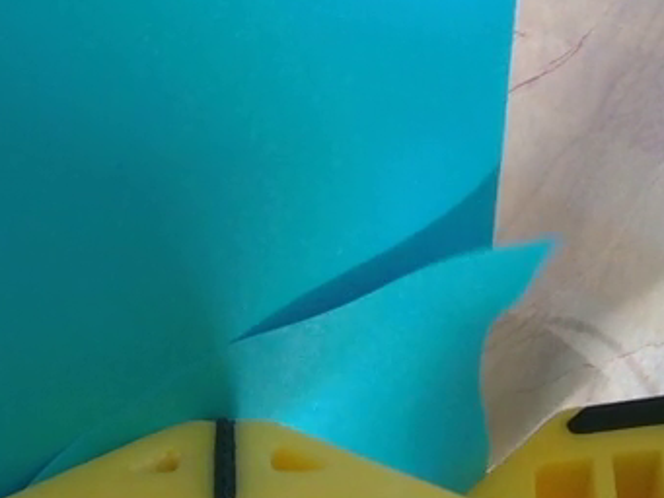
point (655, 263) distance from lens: 18.4 centimetres
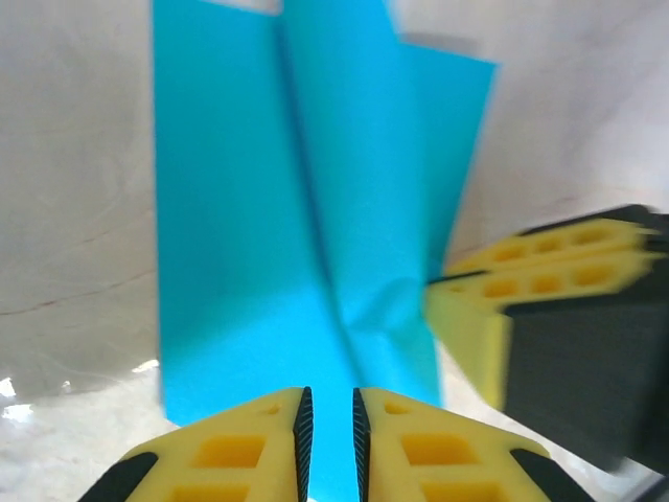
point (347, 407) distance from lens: 14.0 centimetres
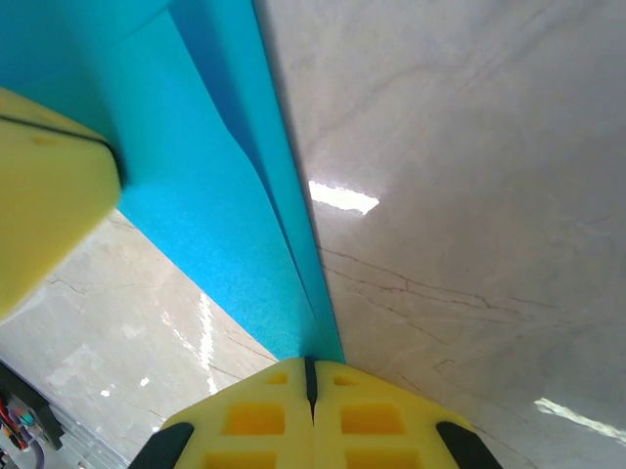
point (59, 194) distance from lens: 7.7 centimetres
